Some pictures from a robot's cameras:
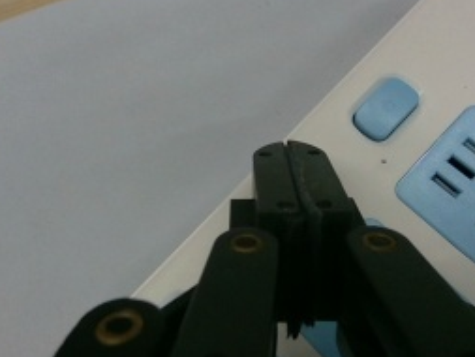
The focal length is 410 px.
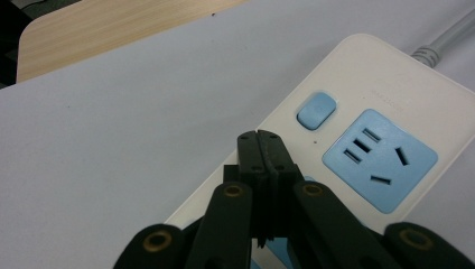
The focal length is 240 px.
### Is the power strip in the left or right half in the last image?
right

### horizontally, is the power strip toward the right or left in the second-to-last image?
right

